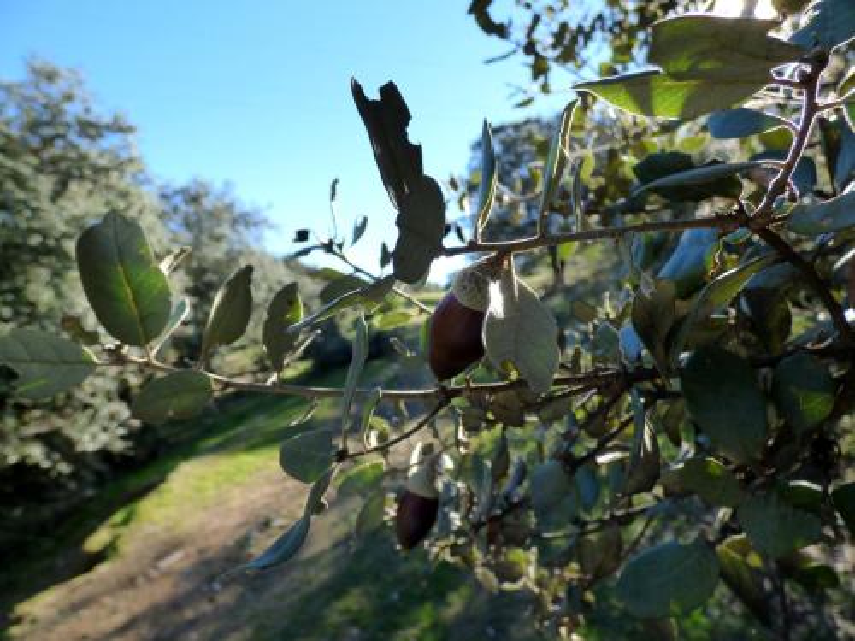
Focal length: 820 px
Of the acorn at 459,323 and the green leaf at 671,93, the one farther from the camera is the acorn.
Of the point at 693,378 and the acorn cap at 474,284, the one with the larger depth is the point at 693,378.
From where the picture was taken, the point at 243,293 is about 23.3 cm away.
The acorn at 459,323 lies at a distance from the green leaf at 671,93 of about 7.5 cm.
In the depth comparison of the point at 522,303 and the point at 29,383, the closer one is the point at 522,303.
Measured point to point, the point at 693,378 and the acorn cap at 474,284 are 7.1 cm apart.
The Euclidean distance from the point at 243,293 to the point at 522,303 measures 9.0 cm.
